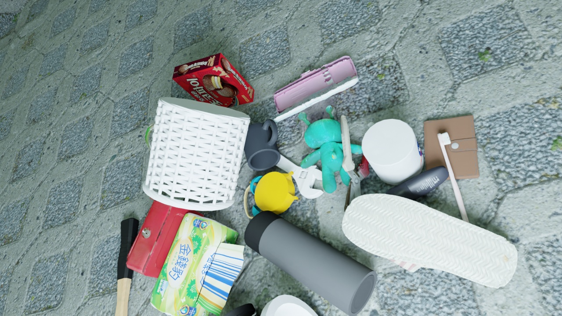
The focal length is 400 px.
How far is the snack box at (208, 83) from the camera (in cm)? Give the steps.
Endpoints: (173, 80), (245, 80)
Actual size ≈ 17.9 cm
Size in the image = 245 - 173 = 72 px
Depth = focal length * actual size / size in the image = 400 * 17.9 / 72 = 99.4 cm
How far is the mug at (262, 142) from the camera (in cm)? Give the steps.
Endpoints: (266, 120), (265, 170)
Actual size ≈ 10.6 cm
Size in the image = sqrt((266 - 265)^2 + (170 - 120)^2) = 50 px
Depth = focal length * actual size / size in the image = 400 * 10.6 / 50 = 84.8 cm
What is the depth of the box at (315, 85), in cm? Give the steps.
Endpoints: (275, 105), (355, 66)
Actual size ≈ 19.6 cm
Size in the image = sqrt((355 - 275)^2 + (105 - 66)^2) = 89 px
Depth = focal length * actual size / size in the image = 400 * 19.6 / 89 = 88.1 cm
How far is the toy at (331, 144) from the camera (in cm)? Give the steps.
Endpoints: (329, 105), (329, 193)
Actual size ≈ 17.6 cm
Size in the image = 193 - 105 = 88 px
Depth = focal length * actual size / size in the image = 400 * 17.6 / 88 = 80.0 cm
